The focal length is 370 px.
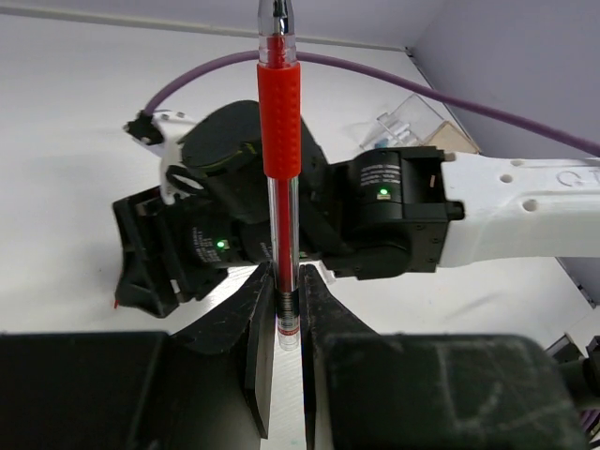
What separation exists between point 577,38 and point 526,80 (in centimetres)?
10.1

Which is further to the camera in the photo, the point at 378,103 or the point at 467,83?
the point at 467,83

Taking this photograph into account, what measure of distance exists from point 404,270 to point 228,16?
640mm

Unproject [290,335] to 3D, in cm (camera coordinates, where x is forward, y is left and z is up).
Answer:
(14.5, 0.5, -4.1)

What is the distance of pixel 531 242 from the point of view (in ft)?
0.710

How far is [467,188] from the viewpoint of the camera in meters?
0.212

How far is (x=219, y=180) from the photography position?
196 millimetres

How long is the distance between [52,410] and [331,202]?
0.206 m

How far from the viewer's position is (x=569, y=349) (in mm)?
592

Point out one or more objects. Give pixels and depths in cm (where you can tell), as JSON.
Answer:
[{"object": "red pen", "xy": [279, 112], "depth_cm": 9.1}, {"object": "purple cable", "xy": [356, 66]}]

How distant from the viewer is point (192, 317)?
38.2 cm

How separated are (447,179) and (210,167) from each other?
137 millimetres

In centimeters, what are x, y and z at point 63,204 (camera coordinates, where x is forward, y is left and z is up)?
(38.5, 25.4, 2.7)

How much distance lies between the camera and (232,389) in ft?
0.208

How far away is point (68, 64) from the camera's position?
47.9 cm

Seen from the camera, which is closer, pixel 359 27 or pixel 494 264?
pixel 494 264

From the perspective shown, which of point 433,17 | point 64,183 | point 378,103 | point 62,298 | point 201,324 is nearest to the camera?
point 201,324

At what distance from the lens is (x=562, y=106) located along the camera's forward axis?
707mm
